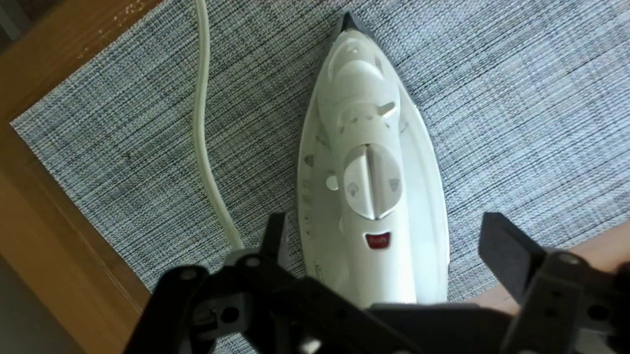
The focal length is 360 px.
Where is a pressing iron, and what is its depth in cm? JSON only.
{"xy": [370, 193], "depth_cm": 16.5}
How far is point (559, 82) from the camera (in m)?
0.261
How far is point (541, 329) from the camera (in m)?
0.077
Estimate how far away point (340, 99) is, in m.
0.205
